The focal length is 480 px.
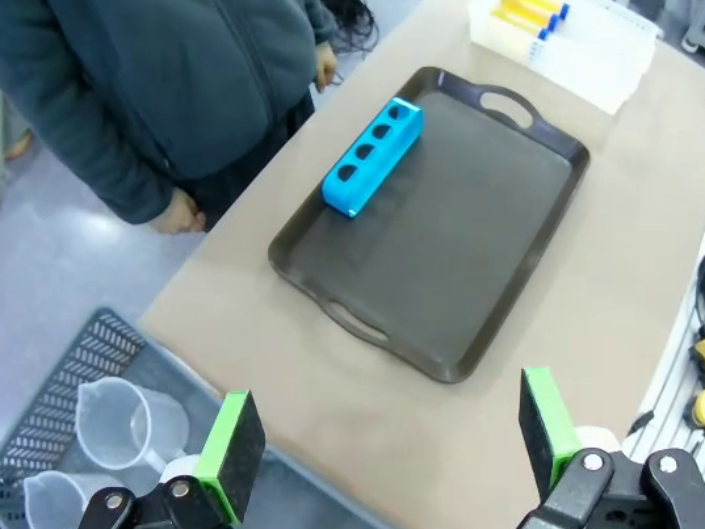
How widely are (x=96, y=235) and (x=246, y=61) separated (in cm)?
140.3

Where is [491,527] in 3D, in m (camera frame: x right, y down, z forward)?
(0.160, 0.300, 0.472)

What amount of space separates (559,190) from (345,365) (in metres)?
0.371

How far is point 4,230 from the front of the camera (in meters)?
1.730

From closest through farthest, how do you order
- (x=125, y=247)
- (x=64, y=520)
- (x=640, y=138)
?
(x=64, y=520)
(x=640, y=138)
(x=125, y=247)

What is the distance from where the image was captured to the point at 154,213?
2.164ft

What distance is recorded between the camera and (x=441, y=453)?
1.669 ft

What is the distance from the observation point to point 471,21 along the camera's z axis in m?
0.676

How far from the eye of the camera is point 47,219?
1.725m

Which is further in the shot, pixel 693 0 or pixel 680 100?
pixel 693 0

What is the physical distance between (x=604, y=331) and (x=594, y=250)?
0.364 ft

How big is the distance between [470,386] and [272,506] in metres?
0.268

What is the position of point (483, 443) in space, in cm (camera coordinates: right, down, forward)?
(15.1, 20.5, 50.9)

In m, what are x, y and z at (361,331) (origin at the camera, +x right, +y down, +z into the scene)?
(0.010, 0.075, 0.532)

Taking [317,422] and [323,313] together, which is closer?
[317,422]

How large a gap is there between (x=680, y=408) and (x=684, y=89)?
55.2 cm

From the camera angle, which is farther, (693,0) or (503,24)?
(693,0)

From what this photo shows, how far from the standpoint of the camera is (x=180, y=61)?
0.508 metres

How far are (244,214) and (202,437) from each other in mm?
297

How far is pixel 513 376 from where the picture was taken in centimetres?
53.4

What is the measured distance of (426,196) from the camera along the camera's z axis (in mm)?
620

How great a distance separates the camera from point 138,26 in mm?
443

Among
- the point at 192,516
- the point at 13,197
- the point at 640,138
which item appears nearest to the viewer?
the point at 192,516
